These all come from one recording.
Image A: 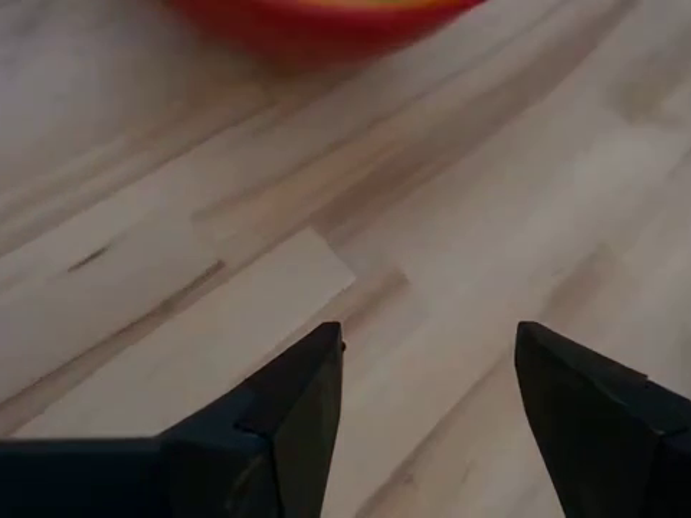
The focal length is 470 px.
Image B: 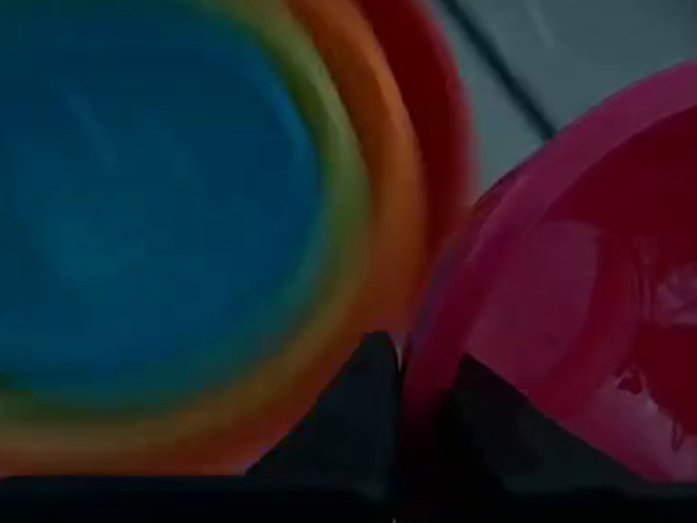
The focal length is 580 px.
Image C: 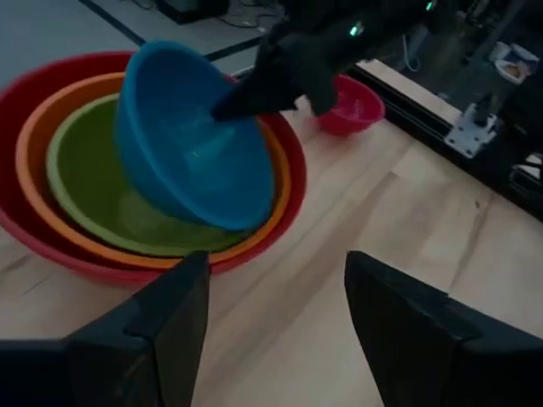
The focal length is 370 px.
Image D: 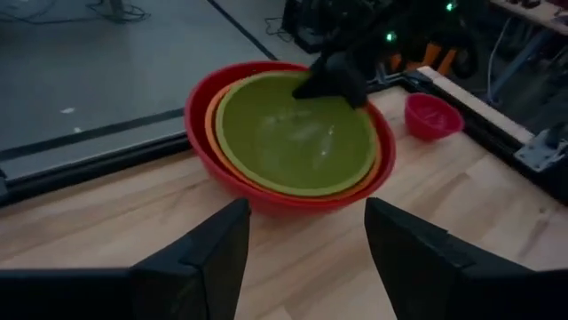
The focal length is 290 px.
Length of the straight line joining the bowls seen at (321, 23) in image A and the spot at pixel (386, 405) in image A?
193 mm
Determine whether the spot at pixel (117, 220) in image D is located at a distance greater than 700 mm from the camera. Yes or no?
no
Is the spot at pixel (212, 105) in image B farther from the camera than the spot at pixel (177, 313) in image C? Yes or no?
yes
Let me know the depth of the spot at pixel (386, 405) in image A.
257 mm
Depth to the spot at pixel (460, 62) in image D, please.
2301 mm
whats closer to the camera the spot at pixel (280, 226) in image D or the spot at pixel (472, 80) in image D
the spot at pixel (280, 226) in image D
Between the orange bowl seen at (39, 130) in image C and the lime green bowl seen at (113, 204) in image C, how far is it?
87 mm
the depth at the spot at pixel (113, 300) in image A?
239 mm
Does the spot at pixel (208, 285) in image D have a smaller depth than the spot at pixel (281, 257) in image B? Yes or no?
yes
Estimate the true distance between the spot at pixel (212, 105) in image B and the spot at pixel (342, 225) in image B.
64 mm
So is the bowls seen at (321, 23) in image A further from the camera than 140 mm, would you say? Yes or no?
yes
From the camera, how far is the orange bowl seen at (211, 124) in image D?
335 mm
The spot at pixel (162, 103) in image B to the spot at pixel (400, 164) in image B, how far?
87 mm
